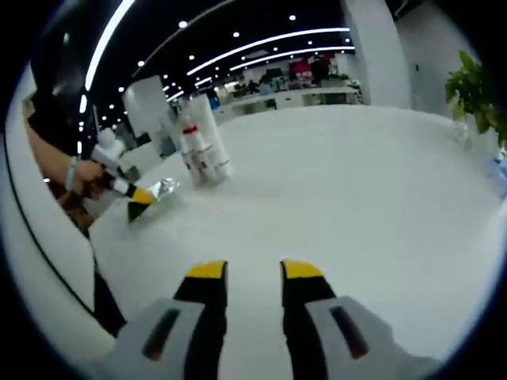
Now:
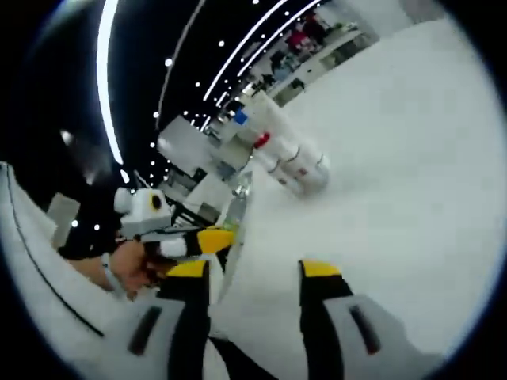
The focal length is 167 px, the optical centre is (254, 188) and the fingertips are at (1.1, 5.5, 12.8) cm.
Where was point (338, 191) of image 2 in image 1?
[227, 192]
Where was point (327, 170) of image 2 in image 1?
[225, 173]
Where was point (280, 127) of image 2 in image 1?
[205, 126]
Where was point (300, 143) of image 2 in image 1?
[213, 144]
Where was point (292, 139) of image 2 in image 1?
[208, 138]
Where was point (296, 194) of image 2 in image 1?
[194, 181]
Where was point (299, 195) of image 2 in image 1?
[196, 182]
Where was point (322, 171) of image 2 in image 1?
[220, 172]
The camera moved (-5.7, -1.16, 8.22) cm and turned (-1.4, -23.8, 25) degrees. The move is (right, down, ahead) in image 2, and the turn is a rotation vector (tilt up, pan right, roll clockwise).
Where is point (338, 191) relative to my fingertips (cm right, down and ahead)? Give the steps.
Same point in image 1: (227, 192)
Lens distortion: too large to triangulate
Estimated depth: about 23.8 cm
Right of the camera: about 13.2 cm
Down from the camera: about 0.6 cm
From the fingertips = (right, down, depth) - fingertips = (13.2, 0.6, 23.8) - (1.1, 5.5, 12.8) = (12.1, -4.9, 11.0) cm
If I closed now, would that point be between the fingertips? no
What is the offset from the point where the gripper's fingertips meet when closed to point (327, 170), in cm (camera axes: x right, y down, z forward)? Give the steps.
Same point in image 1: (225, 173)
Lens distortion: too large to triangulate
Estimated depth: about 28.1 cm
Right of the camera: about 13.3 cm
Down from the camera: about -3.2 cm
From the fingertips = (right, down, depth) - fingertips = (13.3, -3.2, 28.1) - (1.1, 5.5, 12.8) = (12.2, -8.7, 15.3) cm
If I closed now, would that point be between the fingertips? no
